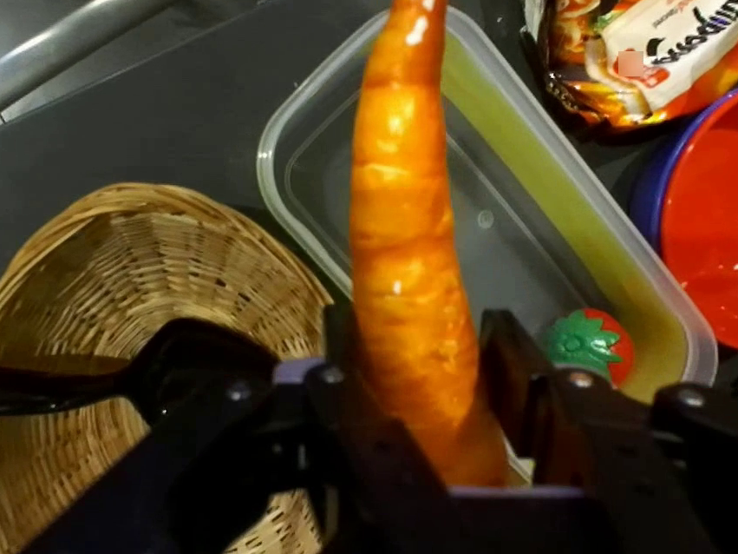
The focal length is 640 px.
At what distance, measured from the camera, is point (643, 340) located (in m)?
0.35

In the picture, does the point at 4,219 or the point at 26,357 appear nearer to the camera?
the point at 26,357

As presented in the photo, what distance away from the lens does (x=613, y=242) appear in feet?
1.02

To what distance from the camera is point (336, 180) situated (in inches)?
12.82

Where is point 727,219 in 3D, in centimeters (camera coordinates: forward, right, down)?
(38.2, 20.1, -3.2)

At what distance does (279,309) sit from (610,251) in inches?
6.40

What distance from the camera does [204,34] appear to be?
29.9cm

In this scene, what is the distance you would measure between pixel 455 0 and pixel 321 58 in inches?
3.03

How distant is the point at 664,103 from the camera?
318 mm

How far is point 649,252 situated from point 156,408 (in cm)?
23.6

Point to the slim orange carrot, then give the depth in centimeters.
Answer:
[402,222], 15.4 centimeters

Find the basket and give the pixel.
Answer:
[100,240]

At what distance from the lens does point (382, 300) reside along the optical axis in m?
0.16

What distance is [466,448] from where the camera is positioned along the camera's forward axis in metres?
0.16

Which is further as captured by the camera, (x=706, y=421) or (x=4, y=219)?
(x=4, y=219)

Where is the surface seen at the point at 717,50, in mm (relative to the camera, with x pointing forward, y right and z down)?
(327, 167, -109)

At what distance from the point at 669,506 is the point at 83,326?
26.3 centimetres

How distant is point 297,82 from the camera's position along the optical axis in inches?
12.41

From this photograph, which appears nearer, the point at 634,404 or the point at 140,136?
the point at 634,404
